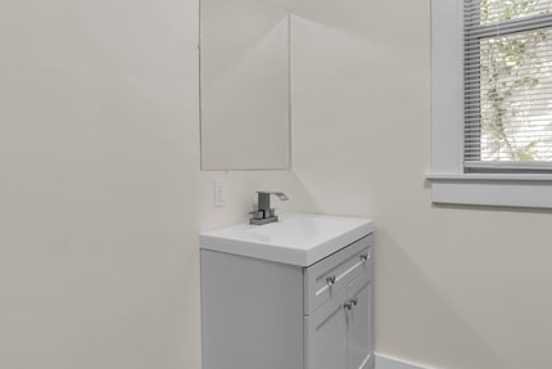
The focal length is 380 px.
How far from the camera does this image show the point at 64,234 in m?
0.98

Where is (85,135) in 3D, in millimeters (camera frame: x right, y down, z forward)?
(-543, -139, 1023)

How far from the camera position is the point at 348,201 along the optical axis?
1903 mm

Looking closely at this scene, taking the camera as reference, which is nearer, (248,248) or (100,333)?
(100,333)

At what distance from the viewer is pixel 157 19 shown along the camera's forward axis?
4.08ft

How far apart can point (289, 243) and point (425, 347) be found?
37.0 inches

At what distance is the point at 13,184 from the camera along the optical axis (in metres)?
0.86

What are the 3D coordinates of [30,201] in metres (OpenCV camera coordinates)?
(-0.62, 0.04, 0.90)

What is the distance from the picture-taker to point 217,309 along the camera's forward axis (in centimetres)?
142

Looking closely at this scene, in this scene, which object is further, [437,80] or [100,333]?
[437,80]

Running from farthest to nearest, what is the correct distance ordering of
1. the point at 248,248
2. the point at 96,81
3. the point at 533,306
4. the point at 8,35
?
the point at 533,306 → the point at 248,248 → the point at 96,81 → the point at 8,35

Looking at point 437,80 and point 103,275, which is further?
point 437,80

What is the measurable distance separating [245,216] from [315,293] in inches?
22.6

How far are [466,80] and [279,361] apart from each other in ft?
4.48

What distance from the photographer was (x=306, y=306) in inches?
48.5

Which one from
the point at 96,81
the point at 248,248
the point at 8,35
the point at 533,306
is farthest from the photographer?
the point at 533,306

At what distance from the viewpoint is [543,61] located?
154cm

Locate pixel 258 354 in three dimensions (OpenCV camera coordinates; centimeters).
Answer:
(-7, 58, 133)

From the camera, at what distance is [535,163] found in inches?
61.4

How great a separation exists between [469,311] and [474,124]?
79 centimetres

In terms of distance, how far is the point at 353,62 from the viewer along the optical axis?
1844 millimetres

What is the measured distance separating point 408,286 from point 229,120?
110 centimetres

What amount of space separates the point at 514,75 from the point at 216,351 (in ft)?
5.25
